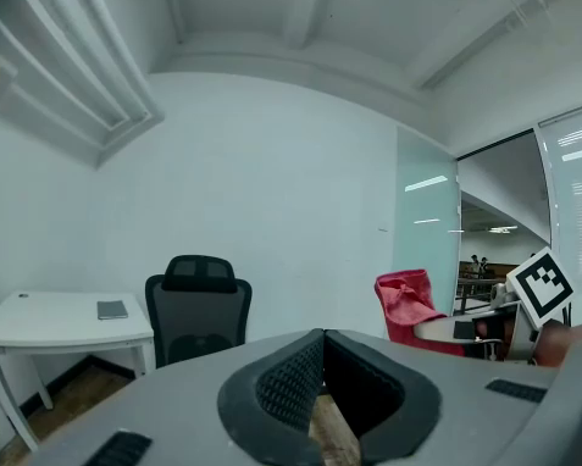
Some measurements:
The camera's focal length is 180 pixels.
Q: Camera-to-red cloth at 405,306 range? I need it in m.
A: The range from the camera to the red cloth at 405,306 is 0.18 metres.
Q: Camera-to-point at 216,331 range? I need it in m.
A: The range from the camera to the point at 216,331 is 0.87 metres.
Q: Camera-to-point at 392,197 range? I need it in m.
A: The range from the camera to the point at 392,197 is 1.43 metres.
Q: Camera-to-point at 321,261 range? I need it in m.
A: The range from the camera to the point at 321,261 is 1.30 metres.
Q: Camera-to-point at 430,229 range? I need it in m.
A: The range from the camera to the point at 430,229 is 1.44 metres.
